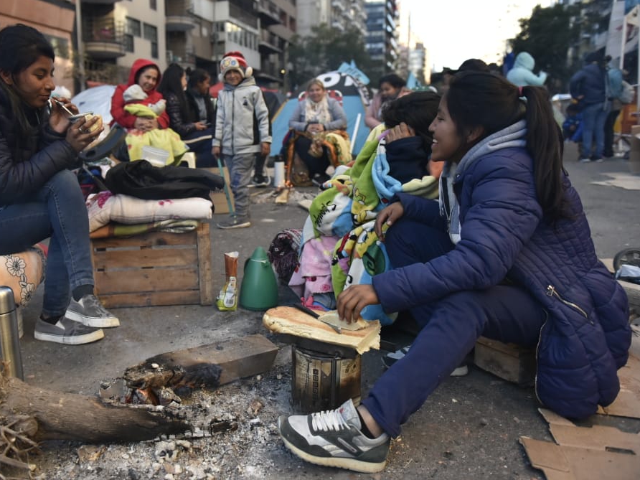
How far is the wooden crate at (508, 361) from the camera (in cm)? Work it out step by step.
Edge pixels: (473, 355), (535, 368)
Physical span ~ 27.8 cm
Span in pixels = sqrt((535 - 473)**2 + (368 - 355)**2) = 63 px
Focal length ~ 550 px
Depth = focal length * physical span / span in pixels = 550 * 27.8 / 63 = 242.7 cm
